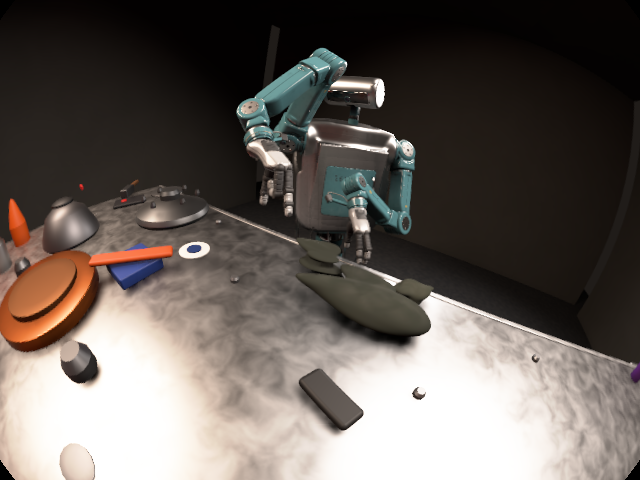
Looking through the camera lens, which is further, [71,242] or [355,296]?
[71,242]

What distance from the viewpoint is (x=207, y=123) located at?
2.442m

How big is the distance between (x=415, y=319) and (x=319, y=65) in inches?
24.93

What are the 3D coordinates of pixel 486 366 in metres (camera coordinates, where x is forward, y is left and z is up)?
(0.358, -0.355, -0.269)

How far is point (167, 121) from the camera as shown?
1973 millimetres

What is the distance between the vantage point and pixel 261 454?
0.698ft

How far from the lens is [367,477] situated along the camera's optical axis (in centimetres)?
19.1

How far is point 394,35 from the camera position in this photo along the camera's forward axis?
2.040 meters

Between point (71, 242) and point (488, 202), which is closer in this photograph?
point (71, 242)

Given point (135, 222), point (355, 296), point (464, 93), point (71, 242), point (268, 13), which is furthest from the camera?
point (268, 13)

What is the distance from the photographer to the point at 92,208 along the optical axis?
824 millimetres

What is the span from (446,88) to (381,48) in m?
0.974

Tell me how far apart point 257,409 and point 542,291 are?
11.860 feet

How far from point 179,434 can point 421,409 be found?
37.6 centimetres

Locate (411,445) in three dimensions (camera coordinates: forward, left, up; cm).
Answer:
(23.3, -13.6, -30.4)

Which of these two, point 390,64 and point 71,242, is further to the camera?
point 390,64

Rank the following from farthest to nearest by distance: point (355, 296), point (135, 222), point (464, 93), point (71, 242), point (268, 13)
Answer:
point (268, 13) → point (464, 93) → point (135, 222) → point (71, 242) → point (355, 296)

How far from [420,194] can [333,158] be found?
2.264 metres

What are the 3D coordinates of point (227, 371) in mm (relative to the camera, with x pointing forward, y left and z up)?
(327, 154, -219)

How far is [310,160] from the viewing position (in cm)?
80.3

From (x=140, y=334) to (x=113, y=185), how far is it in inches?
91.83

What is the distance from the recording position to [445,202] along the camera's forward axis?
254.9 cm

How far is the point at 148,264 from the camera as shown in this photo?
0.489 metres
